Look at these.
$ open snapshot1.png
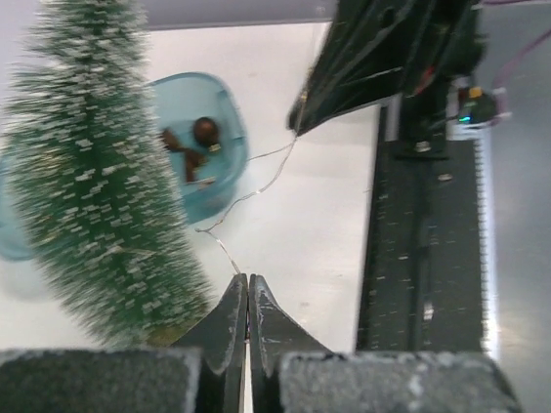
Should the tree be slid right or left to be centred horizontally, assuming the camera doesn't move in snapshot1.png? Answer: Right.
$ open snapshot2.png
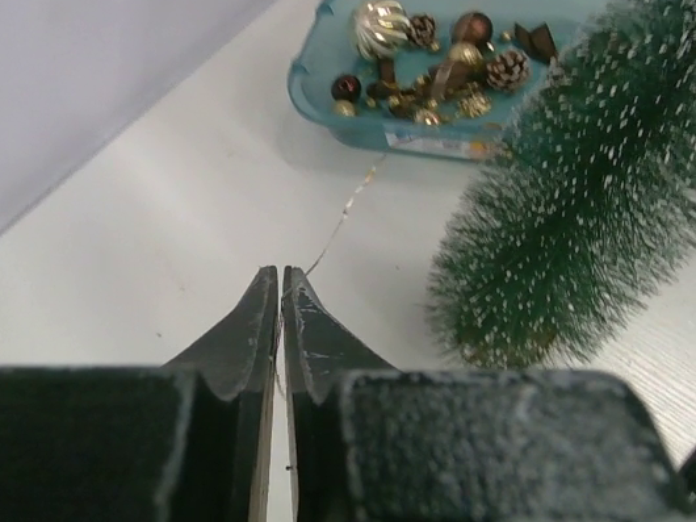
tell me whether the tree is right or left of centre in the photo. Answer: Right.
